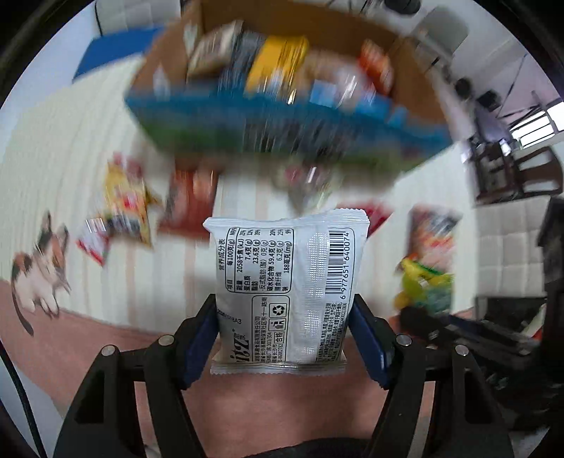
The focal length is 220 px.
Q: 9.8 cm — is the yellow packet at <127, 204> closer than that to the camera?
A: No.
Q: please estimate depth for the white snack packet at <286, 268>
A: About 9.5 cm.
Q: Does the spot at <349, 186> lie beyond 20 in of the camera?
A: No.
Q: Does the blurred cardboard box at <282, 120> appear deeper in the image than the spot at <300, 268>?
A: Yes.
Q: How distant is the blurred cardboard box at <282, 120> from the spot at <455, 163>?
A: About 39.3 cm.
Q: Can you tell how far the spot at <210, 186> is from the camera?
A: About 26.9 cm.
